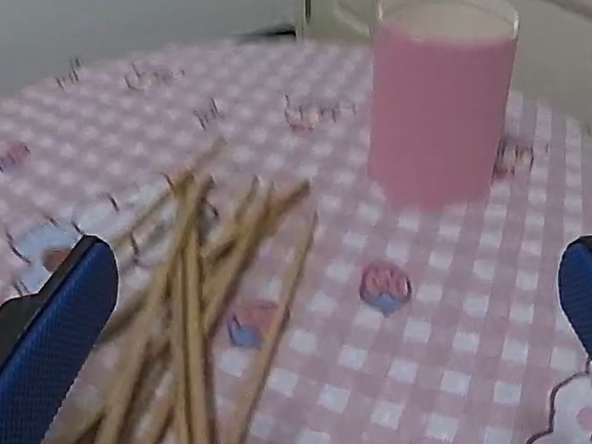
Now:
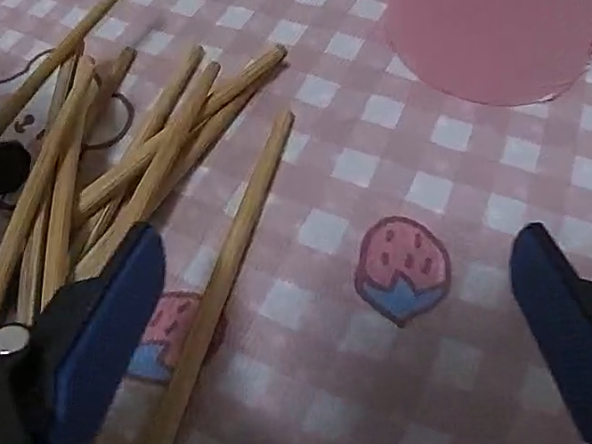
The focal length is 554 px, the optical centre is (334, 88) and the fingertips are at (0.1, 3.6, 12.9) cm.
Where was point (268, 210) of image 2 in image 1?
[308, 260]
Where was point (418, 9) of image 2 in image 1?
[388, 158]
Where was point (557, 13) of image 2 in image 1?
[466, 158]
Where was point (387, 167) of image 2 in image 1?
[373, 239]
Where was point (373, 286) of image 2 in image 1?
[369, 295]
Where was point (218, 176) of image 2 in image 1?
[279, 245]
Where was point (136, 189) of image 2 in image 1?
[235, 248]
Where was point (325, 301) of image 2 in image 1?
[343, 302]
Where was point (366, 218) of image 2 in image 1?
[362, 263]
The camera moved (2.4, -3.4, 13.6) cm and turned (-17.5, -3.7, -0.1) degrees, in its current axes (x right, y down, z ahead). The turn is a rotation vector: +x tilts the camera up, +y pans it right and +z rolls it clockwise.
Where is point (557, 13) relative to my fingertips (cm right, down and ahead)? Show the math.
Match in image 1: (466, 158)
Lens distortion: too large to triangulate
Depth ≈ 15.7 cm
Right of the camera ≈ 6.8 cm
Down from the camera ≈ -2.3 cm
Offset = (right, down, depth) − fingertips = (6.8, -2.3, 15.7) − (0.1, 3.6, 12.9) = (6.7, -5.9, 2.8) cm
Between the fingers? no
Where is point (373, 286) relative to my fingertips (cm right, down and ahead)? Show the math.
Match in image 1: (369, 295)
Lens distortion: small
Without the rotation = (369, 295) rotated by (17.5, 3.7, 0.1) degrees = (402, 118)
Parallax in y = 118 − 286 = -168 px
Pixels from centre = 118 − 88 = 30 px
Depth = (focal length × move down − pixels from centre × move ahead) ÷ parallax = (554 × (-3.4) − 30 × 13.6) ÷ (-168) = (-1883.6 − 408) ÷ (-168) = -2291.6 ÷ (-168) = 13.6 cm
Right of the camera ≈ 1.0 cm
Down from the camera ≈ 5.1 cm
Offset = (right, down, depth) − fingertips = (1.0, 5.1, 13.6) − (0.1, 3.6, 12.9) = (0.9, 1.5, 0.7) cm
Between the fingers? maybe
